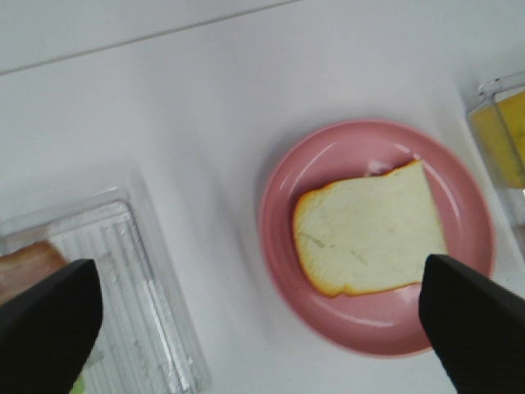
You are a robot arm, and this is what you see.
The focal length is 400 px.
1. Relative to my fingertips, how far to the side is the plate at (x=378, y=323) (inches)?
right: 4.2 inches
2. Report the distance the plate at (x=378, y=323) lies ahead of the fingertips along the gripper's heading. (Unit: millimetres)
188 millimetres
